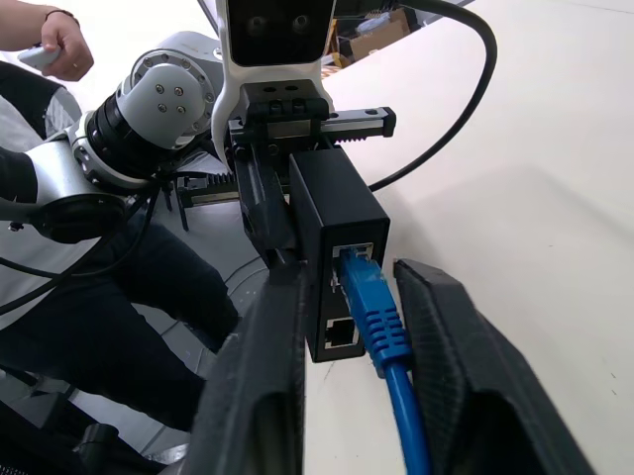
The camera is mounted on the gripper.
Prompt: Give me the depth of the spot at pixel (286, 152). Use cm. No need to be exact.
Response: about 17 cm

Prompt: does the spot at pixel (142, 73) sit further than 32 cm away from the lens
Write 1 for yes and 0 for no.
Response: 0

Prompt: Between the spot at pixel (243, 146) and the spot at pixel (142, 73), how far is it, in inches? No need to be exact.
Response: about 5 in

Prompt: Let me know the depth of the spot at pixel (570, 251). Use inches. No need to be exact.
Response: about 8 in

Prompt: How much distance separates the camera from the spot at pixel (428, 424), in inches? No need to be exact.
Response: about 3 in

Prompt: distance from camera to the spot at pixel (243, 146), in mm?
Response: about 159 mm

